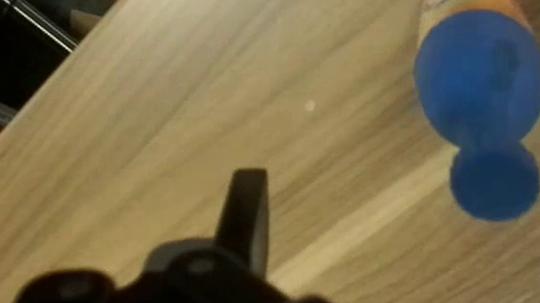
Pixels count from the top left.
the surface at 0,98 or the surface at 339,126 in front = the surface at 339,126
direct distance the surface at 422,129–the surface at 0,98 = 1416 mm
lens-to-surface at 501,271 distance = 273 mm
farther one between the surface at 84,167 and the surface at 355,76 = the surface at 84,167
